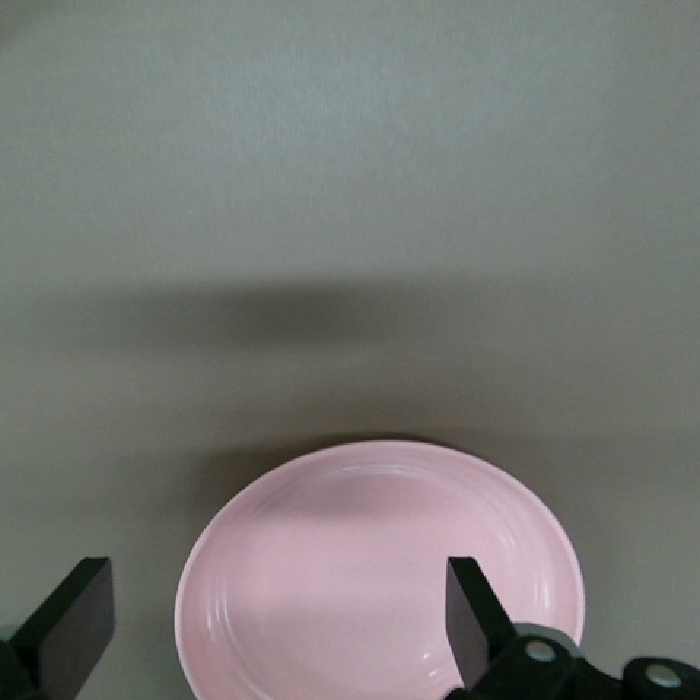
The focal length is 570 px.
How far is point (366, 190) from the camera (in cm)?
24.2
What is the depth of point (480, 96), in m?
0.233
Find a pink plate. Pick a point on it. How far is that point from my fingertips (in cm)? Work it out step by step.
Where the fingertips would meet: at (281, 569), depth: about 16.4 cm
Pink plate: at (309, 598), depth: about 29.2 cm
Ahead = object depth - fingertip depth = 29.2 - 16.4 = 12.8 cm
Right of the fingertips: about 0.7 cm
Down from the fingertips: about 6.3 cm
Total distance = sqrt(ahead^2 + right^2 + down^2) = sqrt(12.8^2 + 0.7^2 + 6.3^2) = 14.3 cm
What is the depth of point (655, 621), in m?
0.302
